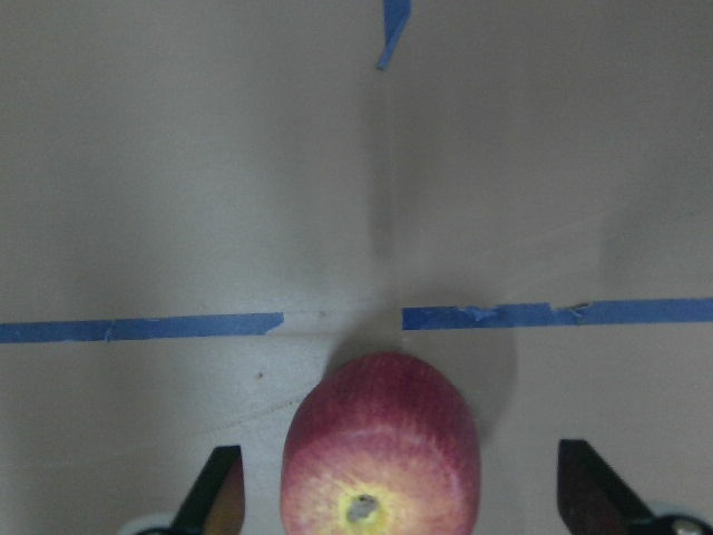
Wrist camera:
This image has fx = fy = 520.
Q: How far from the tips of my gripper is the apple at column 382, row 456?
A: 0.6 centimeters.
